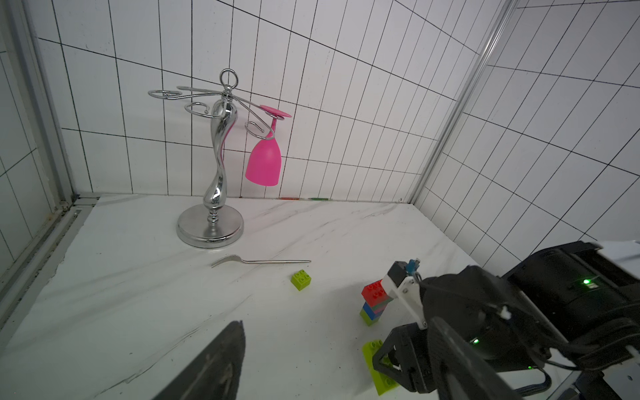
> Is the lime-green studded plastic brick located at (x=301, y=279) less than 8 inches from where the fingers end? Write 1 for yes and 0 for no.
0
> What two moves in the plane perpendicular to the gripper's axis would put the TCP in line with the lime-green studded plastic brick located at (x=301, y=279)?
left: 2.5 inches; down: 10.7 inches
